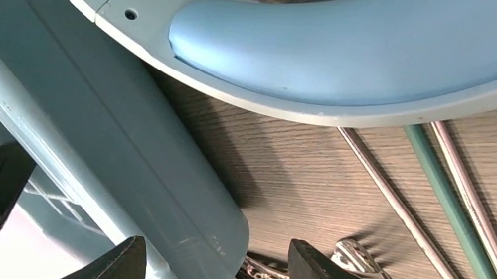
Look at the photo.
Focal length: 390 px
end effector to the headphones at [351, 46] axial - 0.4 inches
